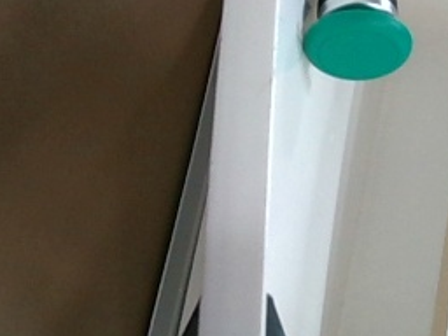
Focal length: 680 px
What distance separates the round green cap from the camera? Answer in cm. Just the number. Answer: 23.5
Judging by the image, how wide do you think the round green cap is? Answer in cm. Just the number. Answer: 3.7
